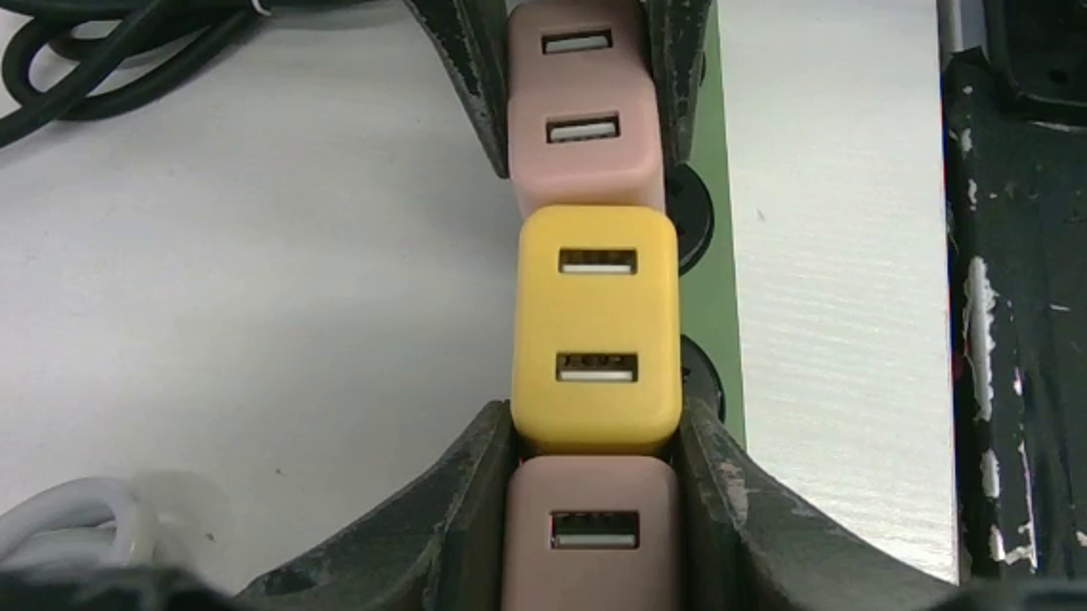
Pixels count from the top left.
Question: How long is the yellow plug located at 598,264 in actual size? Reply in plain English.
Answer: 0.040 metres.

Question: How wide is the yellow plug located at 598,264, so I know how far to open the claw? Reply in plain English.
Answer: 0.025 metres wide.

Question: Estimate how far from the lens the yellow plug located at 598,264 is. Reply in plain English.
Answer: The yellow plug located at 598,264 sits about 0.134 metres away.

